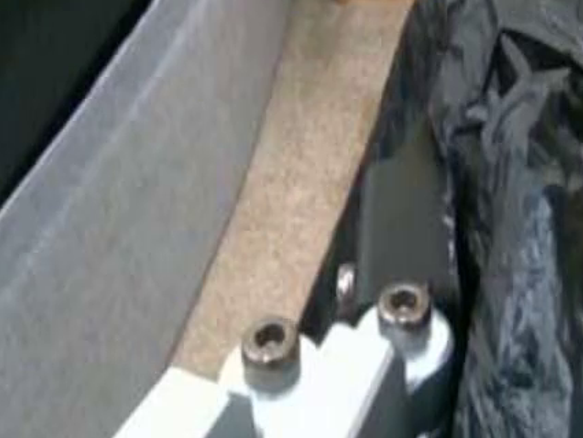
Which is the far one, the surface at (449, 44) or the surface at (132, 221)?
The surface at (132, 221).
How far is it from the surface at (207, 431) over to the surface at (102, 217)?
Approximately 47.0 centimeters.
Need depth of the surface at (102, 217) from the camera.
Approximately 53.6 centimeters.
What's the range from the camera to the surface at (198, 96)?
Approximately 67.0 centimeters.
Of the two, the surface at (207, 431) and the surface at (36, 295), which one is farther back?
The surface at (36, 295).
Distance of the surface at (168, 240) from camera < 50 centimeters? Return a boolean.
False
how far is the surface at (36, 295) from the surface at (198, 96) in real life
Approximately 24.4 centimeters.
